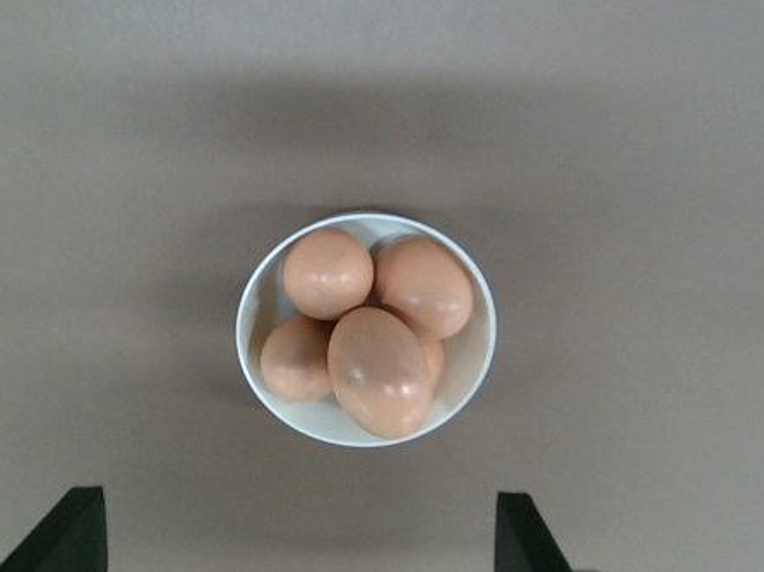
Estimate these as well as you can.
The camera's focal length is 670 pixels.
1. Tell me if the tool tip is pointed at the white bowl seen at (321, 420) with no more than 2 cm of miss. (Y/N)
N
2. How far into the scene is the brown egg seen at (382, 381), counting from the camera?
~28.4 cm
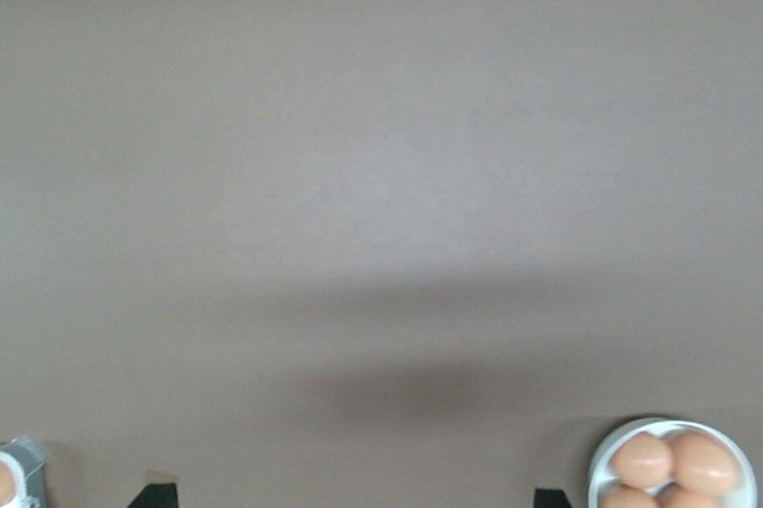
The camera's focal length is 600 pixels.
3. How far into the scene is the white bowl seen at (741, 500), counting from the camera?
~45.0 cm
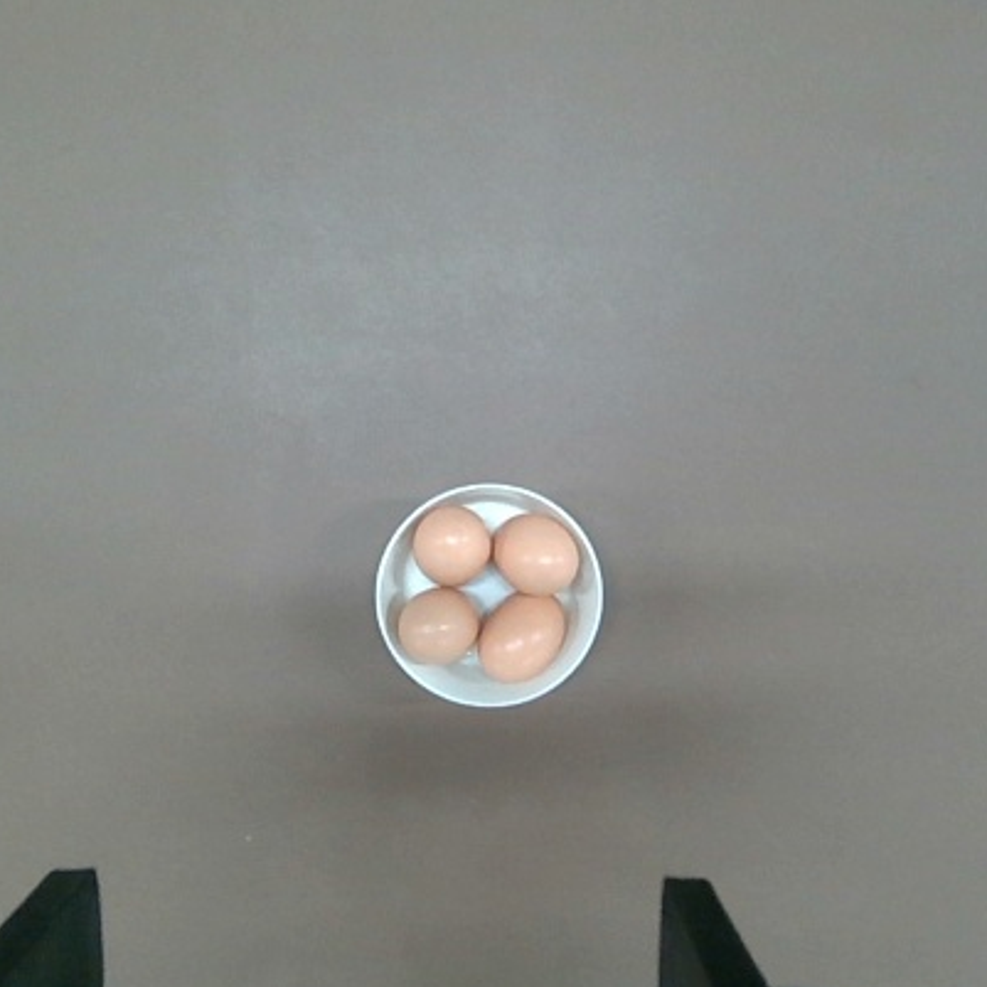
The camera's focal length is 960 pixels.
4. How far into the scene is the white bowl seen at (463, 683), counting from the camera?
~51.5 cm
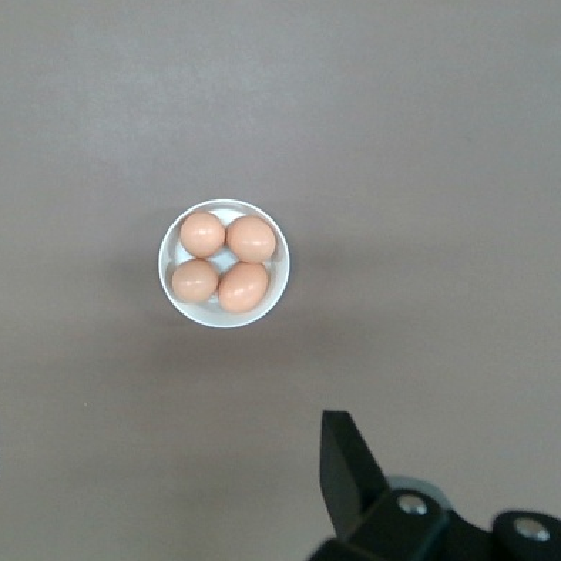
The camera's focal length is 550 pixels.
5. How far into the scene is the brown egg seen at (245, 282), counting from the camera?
~50.5 cm
